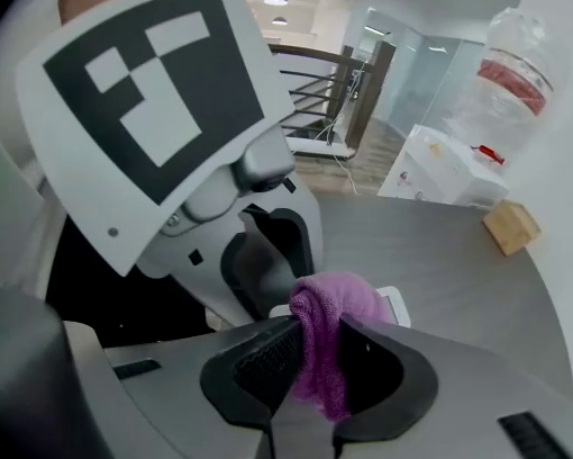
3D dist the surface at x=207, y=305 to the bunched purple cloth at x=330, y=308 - 88 mm
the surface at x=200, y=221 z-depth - 93 mm
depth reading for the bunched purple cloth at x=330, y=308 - 83 mm
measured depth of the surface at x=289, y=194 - 127 mm
